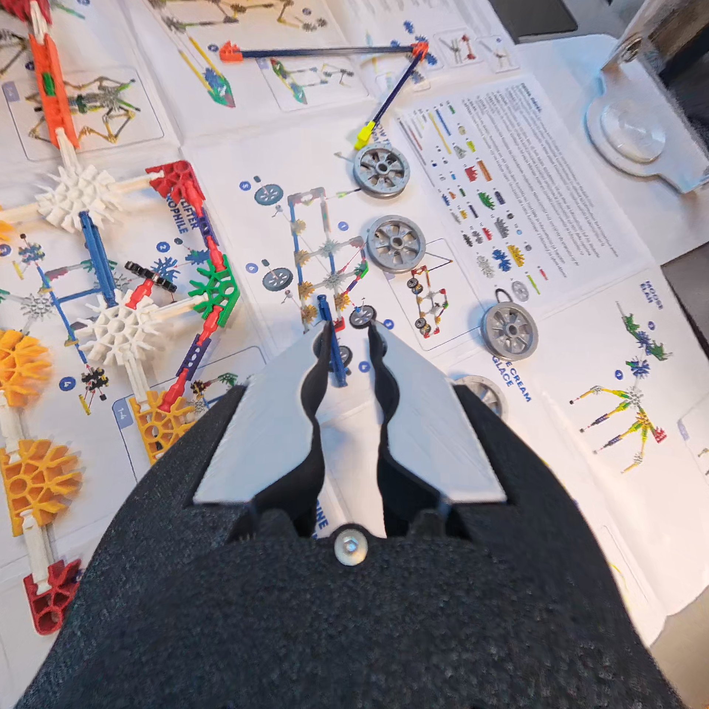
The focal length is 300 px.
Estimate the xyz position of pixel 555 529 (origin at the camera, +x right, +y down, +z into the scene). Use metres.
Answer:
(0.039, 0.034, 0.058)

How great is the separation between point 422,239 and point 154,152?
0.558 feet

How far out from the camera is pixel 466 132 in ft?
0.75

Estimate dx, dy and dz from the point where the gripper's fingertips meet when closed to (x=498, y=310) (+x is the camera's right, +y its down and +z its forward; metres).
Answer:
(0.091, -0.014, 0.036)

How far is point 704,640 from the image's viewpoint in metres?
0.17

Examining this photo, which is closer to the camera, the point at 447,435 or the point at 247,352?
the point at 447,435

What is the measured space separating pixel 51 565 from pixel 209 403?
0.279 feet

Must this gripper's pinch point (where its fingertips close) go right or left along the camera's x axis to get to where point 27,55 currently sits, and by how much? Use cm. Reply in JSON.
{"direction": "left", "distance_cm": 19.2}

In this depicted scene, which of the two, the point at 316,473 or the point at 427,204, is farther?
the point at 427,204

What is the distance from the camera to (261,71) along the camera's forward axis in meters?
0.20

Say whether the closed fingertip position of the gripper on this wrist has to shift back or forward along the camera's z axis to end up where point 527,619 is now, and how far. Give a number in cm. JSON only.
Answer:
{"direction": "back", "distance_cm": 10.9}

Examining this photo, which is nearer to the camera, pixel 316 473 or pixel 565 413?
pixel 316 473

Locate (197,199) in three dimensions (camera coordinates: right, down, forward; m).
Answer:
(-0.084, -0.083, 0.159)

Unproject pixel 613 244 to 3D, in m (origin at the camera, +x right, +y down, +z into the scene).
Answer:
(0.200, -0.085, 0.230)

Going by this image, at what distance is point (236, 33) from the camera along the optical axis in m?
0.21

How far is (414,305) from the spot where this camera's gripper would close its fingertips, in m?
0.06

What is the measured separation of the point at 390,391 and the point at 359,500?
84mm

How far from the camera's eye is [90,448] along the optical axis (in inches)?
5.45

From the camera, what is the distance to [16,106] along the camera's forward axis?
0.17 meters

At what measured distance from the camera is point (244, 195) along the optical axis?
0.18 m

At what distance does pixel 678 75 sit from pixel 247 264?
83.15 inches

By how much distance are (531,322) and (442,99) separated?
0.618 ft

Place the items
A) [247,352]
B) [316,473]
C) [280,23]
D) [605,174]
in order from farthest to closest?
[605,174], [280,23], [247,352], [316,473]

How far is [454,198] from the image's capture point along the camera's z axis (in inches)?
8.45

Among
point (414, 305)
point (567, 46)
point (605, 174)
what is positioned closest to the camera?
point (414, 305)

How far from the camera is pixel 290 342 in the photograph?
0.551ft

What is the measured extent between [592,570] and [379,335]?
0.09m
